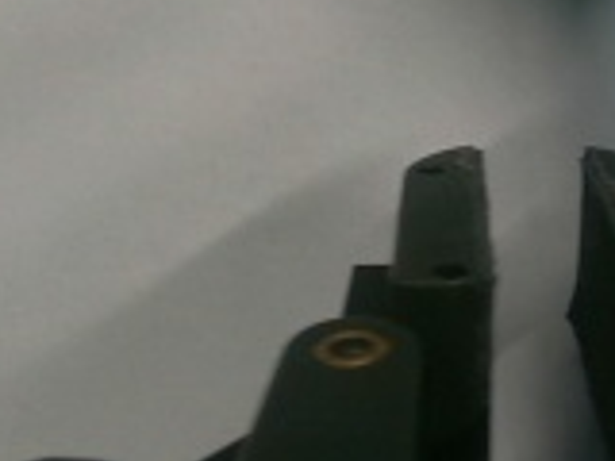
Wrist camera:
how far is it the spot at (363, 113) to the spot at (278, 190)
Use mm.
17 mm
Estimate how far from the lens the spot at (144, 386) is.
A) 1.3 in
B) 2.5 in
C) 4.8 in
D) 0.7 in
C
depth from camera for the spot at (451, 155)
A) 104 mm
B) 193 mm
A
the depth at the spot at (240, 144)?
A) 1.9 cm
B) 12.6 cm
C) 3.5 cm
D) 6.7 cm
B
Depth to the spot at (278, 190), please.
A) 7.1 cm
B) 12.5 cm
B
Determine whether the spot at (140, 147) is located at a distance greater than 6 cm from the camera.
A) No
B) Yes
B
